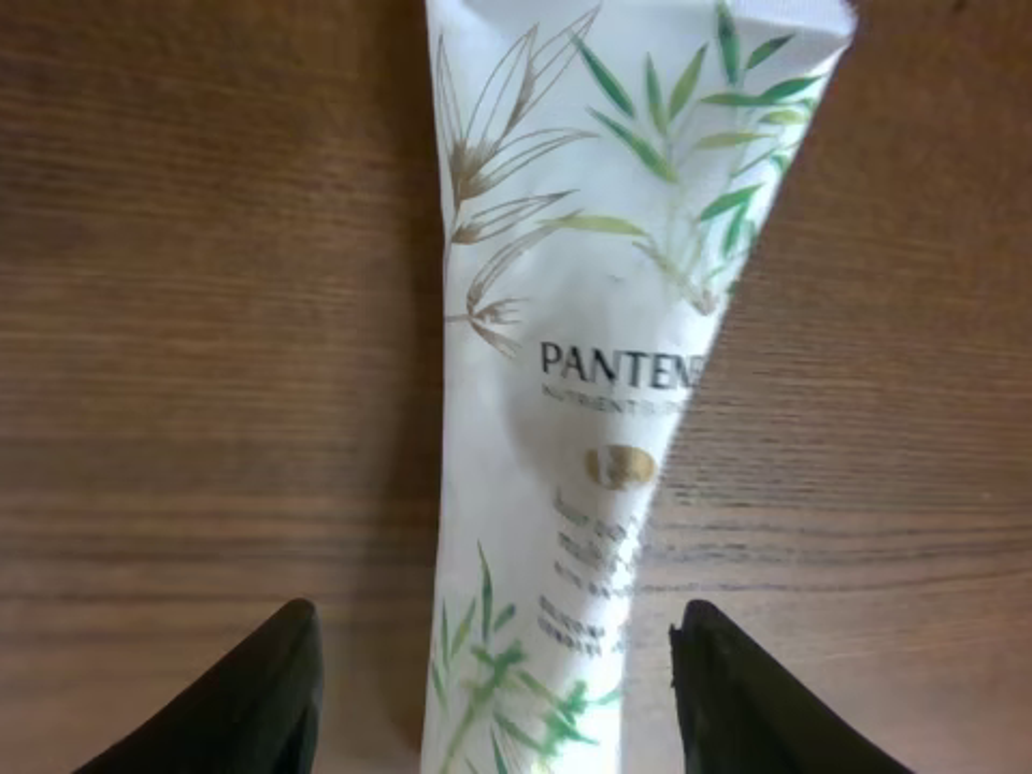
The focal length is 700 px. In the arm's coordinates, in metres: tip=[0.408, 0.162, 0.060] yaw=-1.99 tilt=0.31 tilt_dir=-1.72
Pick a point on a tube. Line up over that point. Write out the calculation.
Tube: pixel (626, 106)
Spot straight below the gripper: (399, 442)
Error right in the picture ≈ 0.030 m
Error up in the picture ≈ 0.068 m
Picture right, in the arm's axes = (cos(yaw), sin(yaw)) = (cos(-1.99), sin(-1.99)) = (-0.407, -0.913)
Picture up, in the arm's axes = (-sin(yaw), cos(yaw)) = (0.913, -0.407)
Move = error right × picture right + error up × picture up = 0.030 × (-0.407, -0.913) + 0.068 × (0.913, -0.407) = (0.050, -0.055) m
New position = tip + move = (0.408, 0.162) + (0.050, -0.055) = (0.458, 0.107) m
Distance to move = √(0.050² + (-0.055)²) = 0.074 m
Already lined up (within 0.02 m)? 0.074 ≥ 0.02, so no
